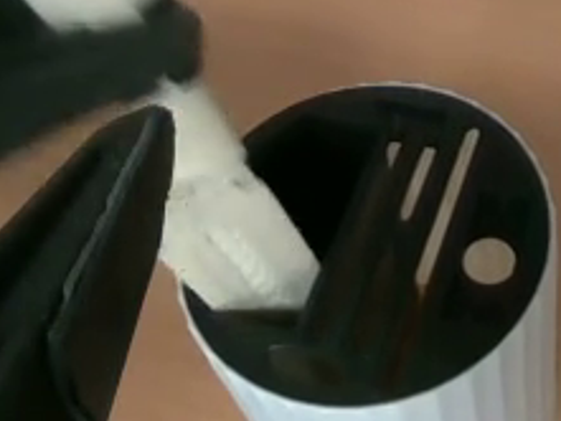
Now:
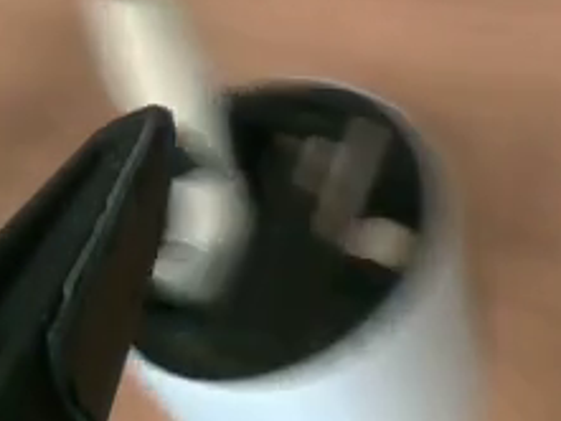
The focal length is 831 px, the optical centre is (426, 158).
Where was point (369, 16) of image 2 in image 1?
[442, 12]
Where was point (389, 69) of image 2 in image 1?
[462, 68]
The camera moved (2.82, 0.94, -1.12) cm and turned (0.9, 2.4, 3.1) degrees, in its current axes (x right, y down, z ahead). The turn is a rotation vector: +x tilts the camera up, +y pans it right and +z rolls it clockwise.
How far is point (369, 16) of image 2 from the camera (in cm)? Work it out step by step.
Same point in image 1: (442, 12)
Lens distortion: small
Corrected for the turn = (442, 12) rotated by (-0.9, -2.4, -3.1) degrees = (400, 26)
Parallax in x = 400 - 369 = 31 px
Pixels from centre = 400 - 426 = -26 px
Depth = (focal length * move right - pixels from centre * move ahead) / parallax = (831 * 2.82 - (-26) * (-1.12)) / 31 = (2343.42 - 29.12) / 31 = 2314.3 / 31 = 74.7 cm
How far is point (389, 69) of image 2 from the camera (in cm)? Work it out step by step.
Same point in image 1: (462, 68)
Lens distortion: small
Corrected for the turn = (462, 68) rotated by (-0.9, -2.4, -3.1) degrees = (423, 80)
Parallax in x = 423 - 389 = 34 px
Pixels from centre = 423 - 426 = -3 px
Depth = (focal length * move right - pixels from centre * move ahead) / parallax = (831 * 2.82 - (-3) * (-1.12)) / 34 = (2343.42 - 3.36) / 34 = 2340.06 / 34 = 68.8 cm
